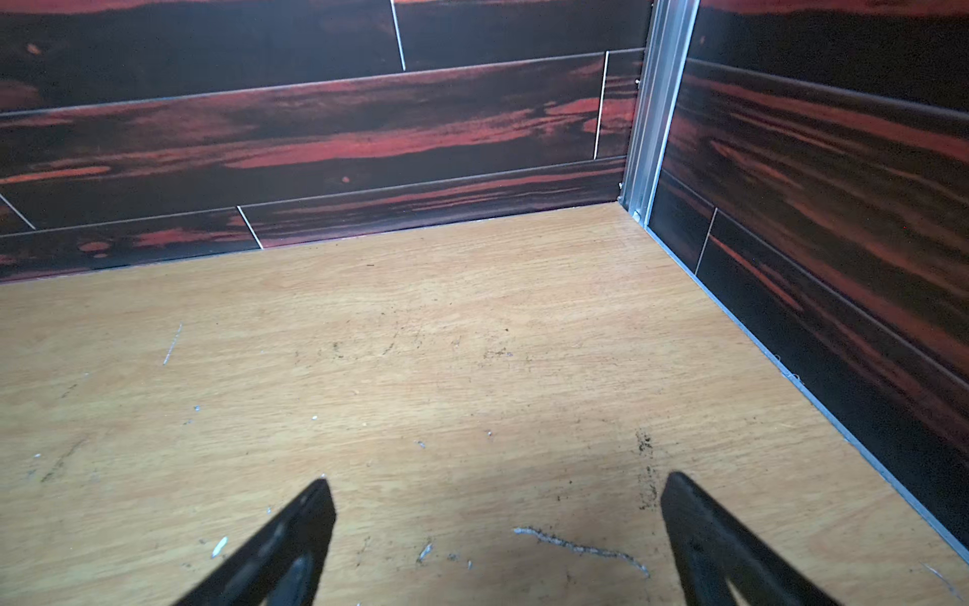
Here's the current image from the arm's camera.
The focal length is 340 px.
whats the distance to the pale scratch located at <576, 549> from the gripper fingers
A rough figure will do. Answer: Measured at the fingertips, my distance to the pale scratch located at <576, 549> is 11 cm.
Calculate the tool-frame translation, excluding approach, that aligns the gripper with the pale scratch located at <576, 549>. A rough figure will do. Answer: The in-plane displacement from the gripper axis to the pale scratch located at <576, 549> amounts to 4 cm right and 9 cm down.
